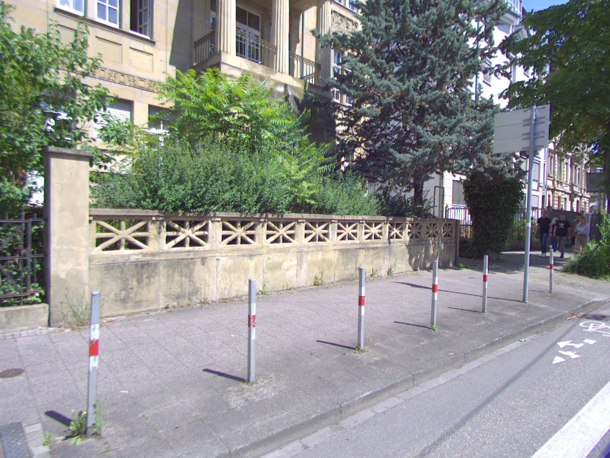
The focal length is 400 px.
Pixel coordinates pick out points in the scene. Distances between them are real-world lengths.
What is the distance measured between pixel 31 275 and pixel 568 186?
49964 mm

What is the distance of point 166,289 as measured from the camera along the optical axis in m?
5.82

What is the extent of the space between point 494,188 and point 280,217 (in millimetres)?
9417

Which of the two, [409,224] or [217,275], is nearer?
[217,275]

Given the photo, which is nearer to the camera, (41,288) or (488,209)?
(41,288)

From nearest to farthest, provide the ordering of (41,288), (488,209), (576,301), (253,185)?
1. (41,288)
2. (253,185)
3. (576,301)
4. (488,209)

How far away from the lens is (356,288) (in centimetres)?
774

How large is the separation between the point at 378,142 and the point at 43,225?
8322mm

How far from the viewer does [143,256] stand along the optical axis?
18.4 ft

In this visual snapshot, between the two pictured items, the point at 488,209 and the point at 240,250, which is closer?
the point at 240,250

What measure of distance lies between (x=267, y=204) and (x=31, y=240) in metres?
3.45

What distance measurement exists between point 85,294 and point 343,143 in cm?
747

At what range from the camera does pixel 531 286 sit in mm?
8601

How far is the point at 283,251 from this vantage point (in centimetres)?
734

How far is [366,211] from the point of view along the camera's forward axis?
939 centimetres

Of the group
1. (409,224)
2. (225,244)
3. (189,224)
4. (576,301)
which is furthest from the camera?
(409,224)

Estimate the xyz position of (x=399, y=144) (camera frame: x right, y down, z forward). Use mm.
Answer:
(2824, -2430, 11769)

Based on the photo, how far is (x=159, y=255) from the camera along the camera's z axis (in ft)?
18.9

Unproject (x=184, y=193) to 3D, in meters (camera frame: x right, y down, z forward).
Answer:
(-1.76, -0.50, 5.86)

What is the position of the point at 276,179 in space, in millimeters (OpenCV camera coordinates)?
(-509, -853, 7132)

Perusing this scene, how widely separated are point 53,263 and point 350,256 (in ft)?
18.0

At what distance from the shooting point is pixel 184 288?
5.98m

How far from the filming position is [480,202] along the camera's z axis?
45.5 feet
